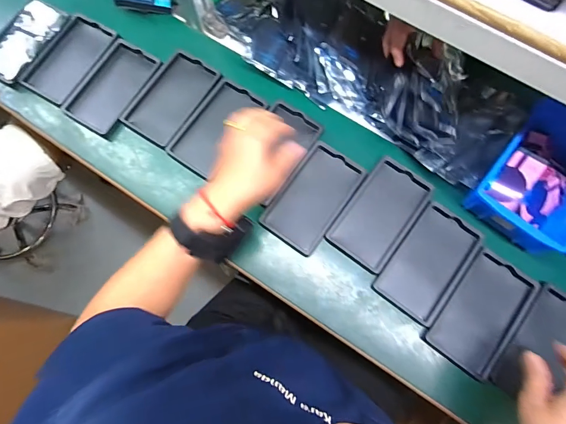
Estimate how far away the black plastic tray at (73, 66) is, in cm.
59.3
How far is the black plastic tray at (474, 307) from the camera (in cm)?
48.3
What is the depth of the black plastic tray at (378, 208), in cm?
51.9
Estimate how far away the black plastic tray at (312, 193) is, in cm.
52.7
